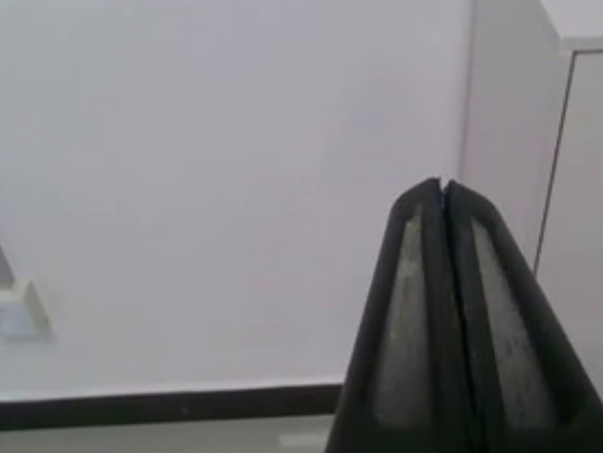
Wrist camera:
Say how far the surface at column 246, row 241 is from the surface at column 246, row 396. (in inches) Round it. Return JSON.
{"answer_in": 12}
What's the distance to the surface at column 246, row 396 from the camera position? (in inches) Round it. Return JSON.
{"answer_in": 44}
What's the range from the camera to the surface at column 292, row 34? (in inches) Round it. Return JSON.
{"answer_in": 30}
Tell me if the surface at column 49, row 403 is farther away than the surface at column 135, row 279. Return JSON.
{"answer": true}
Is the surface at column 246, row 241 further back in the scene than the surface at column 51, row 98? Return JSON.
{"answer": true}
